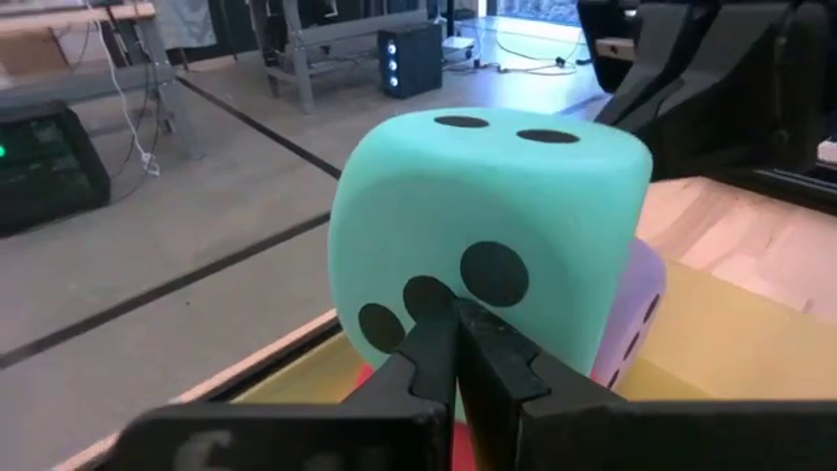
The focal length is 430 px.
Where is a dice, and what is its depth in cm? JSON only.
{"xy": [489, 196], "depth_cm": 9.3}
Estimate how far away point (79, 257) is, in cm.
182.6
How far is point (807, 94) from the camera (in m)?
0.12
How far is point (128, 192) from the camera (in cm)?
231.3
